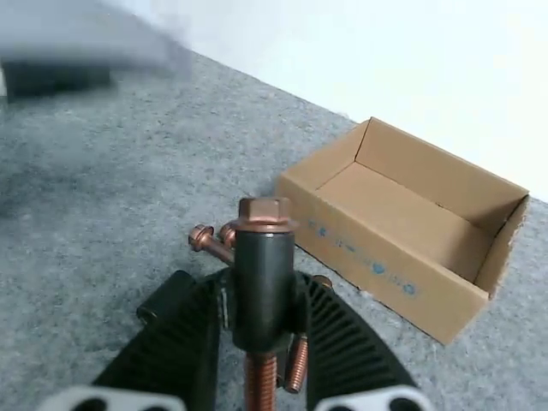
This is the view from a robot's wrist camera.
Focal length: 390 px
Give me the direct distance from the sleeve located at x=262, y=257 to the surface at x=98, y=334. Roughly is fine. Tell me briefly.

About 15 cm apart.

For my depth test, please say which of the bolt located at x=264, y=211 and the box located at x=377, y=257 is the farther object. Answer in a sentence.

It's the box.

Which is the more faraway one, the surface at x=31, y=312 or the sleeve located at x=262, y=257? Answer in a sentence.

It would be the surface at x=31, y=312.

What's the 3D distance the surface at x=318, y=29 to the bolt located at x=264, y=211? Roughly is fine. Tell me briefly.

Straight line: 39 cm.

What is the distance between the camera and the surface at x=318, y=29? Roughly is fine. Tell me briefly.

45 cm or so.

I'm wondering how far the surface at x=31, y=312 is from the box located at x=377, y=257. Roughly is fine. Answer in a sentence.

That's roughly 20 cm.

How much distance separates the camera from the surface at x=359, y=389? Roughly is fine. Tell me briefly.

8 cm.

